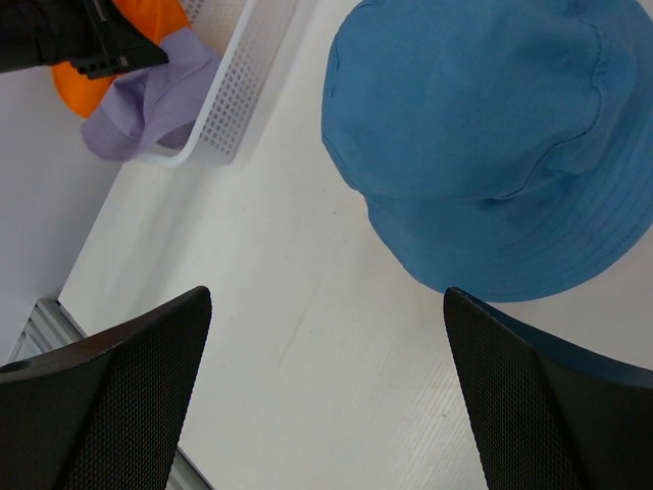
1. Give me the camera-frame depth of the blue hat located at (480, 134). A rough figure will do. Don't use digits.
nineteen centimetres
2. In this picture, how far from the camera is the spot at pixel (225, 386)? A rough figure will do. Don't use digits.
fifty-two centimetres
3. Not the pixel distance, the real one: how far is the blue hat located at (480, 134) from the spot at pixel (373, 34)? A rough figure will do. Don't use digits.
eight centimetres
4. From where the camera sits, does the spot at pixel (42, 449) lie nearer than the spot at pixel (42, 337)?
yes
